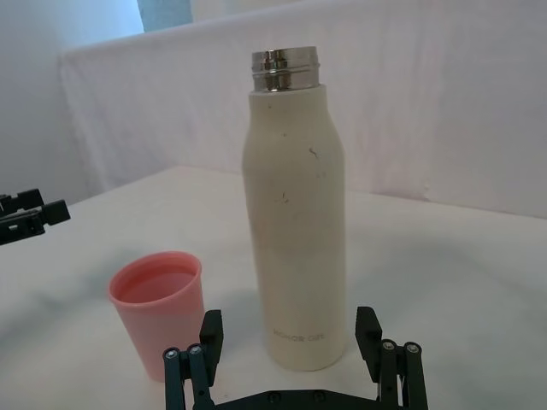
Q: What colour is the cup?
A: Pink
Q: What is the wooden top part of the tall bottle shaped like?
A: It's shiny metal, not wood; it's cylindrical.
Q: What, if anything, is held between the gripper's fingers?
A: The gripper's fingers are open and don't appear to be holding anything.
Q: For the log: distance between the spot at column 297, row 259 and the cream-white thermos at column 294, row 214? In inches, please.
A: Approx. 1.2 inches
